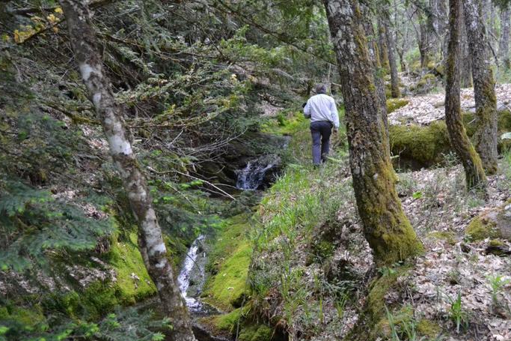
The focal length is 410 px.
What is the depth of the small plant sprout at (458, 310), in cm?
374.2
